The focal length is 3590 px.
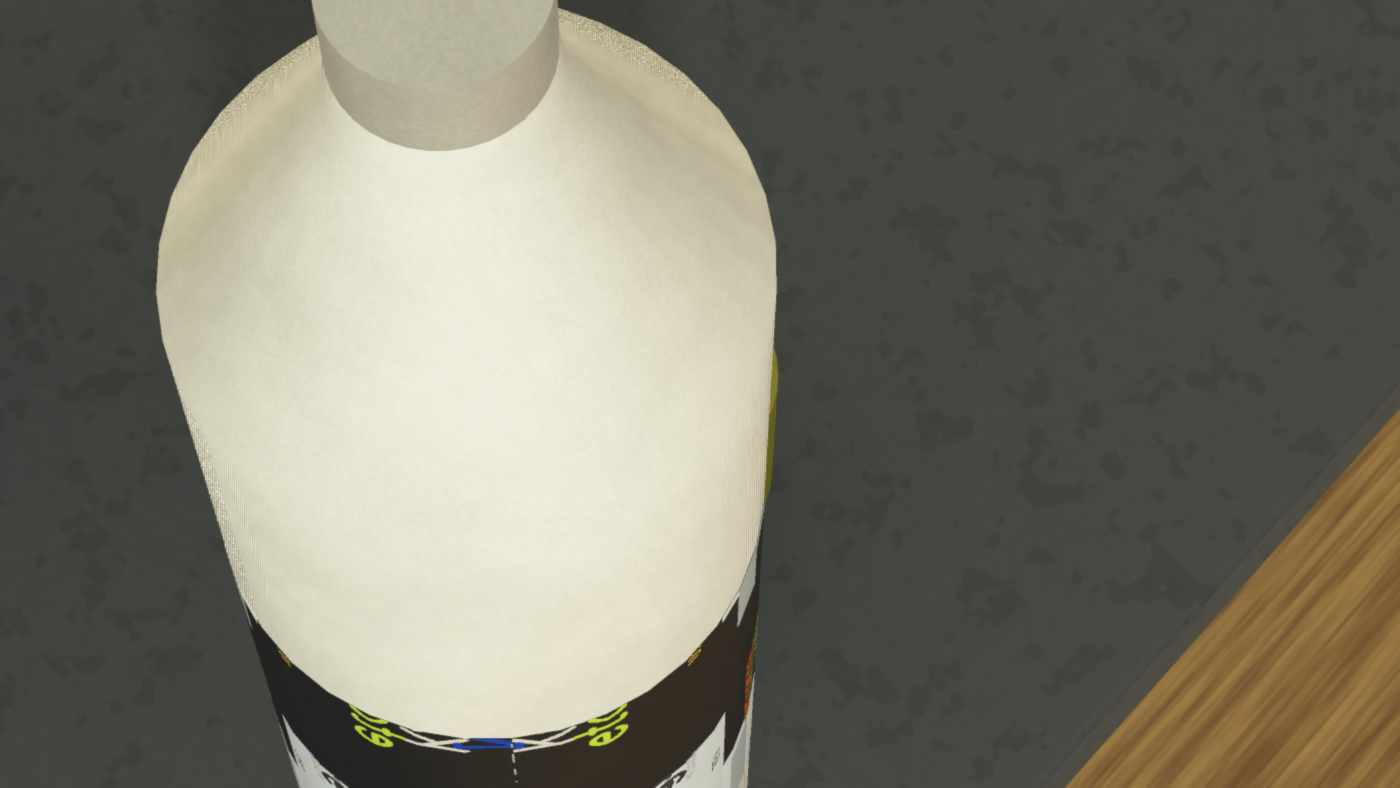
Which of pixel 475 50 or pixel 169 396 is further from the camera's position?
pixel 169 396

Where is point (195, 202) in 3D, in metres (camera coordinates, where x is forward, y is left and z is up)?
(0.499, 0.070, 0.027)

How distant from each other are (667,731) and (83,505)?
0.656ft

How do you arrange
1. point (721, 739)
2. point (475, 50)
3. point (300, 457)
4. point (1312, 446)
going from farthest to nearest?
1. point (1312, 446)
2. point (721, 739)
3. point (300, 457)
4. point (475, 50)

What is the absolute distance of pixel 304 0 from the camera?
0.80 metres

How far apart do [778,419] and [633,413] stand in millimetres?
269

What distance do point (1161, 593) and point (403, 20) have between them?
13.44 inches

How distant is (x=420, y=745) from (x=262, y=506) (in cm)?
7.9

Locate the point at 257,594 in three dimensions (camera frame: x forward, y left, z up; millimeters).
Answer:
(551, 68, -31)

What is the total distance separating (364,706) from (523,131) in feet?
0.46

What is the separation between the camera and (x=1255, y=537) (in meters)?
0.74

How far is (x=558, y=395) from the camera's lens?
47.7 centimetres

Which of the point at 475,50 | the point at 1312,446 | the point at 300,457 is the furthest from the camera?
the point at 1312,446

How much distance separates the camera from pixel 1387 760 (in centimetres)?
156.6

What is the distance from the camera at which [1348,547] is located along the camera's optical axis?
1.61 m

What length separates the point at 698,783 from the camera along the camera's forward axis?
0.63 meters

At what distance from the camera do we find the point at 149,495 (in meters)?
0.75

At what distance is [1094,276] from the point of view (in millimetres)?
768

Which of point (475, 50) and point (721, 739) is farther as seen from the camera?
point (721, 739)

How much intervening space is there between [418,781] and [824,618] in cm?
16.7

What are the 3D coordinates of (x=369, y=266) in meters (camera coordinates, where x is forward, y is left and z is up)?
(0.463, 0.043, 0.016)

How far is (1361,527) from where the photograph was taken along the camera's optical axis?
1.61m
